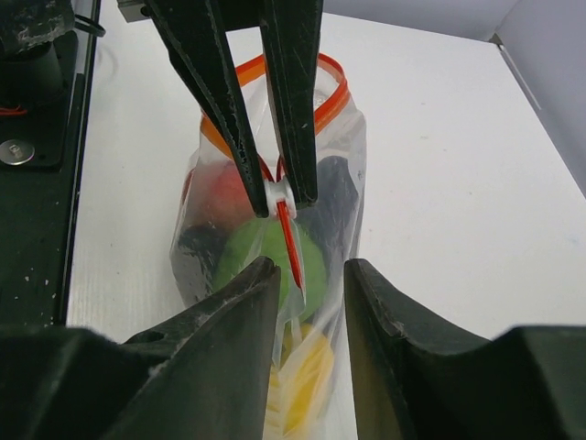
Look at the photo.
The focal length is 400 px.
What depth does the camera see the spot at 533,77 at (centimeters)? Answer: 72.0
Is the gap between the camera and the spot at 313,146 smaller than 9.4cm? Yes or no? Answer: No
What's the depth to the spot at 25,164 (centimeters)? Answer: 38.5
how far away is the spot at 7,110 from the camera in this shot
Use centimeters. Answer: 40.4
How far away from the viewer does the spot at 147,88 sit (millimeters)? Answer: 480
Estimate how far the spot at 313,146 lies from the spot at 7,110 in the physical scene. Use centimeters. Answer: 40.5
